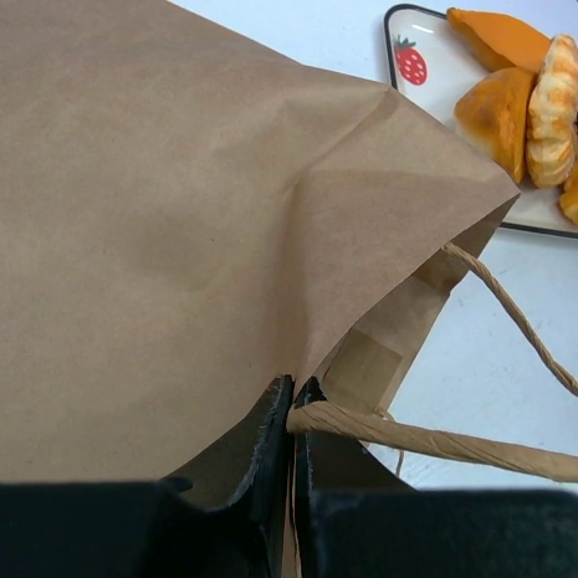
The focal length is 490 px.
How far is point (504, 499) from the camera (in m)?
0.034
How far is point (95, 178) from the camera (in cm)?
26.0
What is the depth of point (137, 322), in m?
0.261
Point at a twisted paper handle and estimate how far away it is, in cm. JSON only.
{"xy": [328, 417], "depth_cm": 10.8}
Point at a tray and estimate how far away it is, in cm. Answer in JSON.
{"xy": [434, 75], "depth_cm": 51.1}
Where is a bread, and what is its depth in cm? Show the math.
Location: (555, 100)
Opposite edges: (545, 187), (563, 35)
Size in the image = √((563 - 545)² + (187 - 35)²) = 153 px
Actual size ≈ 12.7 cm
Depth = focal length × actual size / size in the image = 490 × 12.7 / 153 = 40.7 cm
